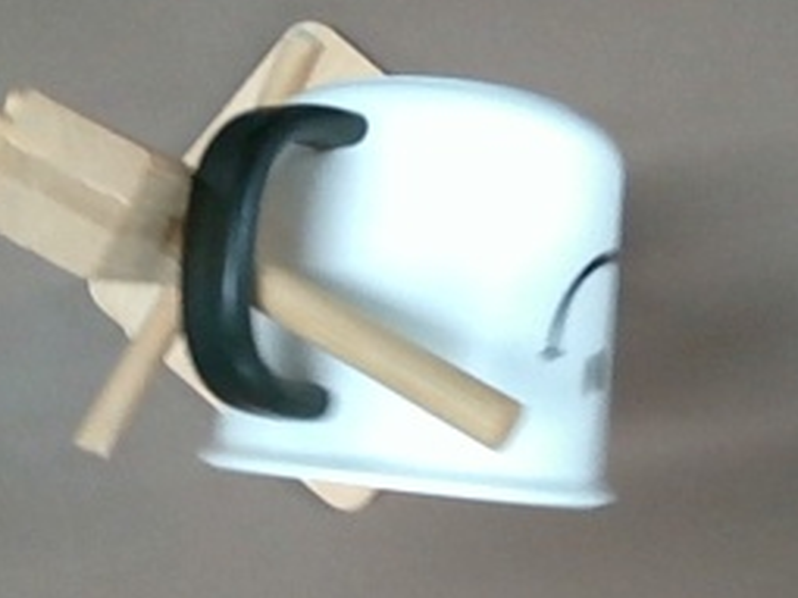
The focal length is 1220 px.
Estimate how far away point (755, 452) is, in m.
0.54
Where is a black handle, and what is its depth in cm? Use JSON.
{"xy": [226, 198], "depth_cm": 22.9}
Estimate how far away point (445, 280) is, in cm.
25.6
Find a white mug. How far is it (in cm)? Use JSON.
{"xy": [464, 220], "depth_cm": 25.8}
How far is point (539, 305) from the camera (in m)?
0.26
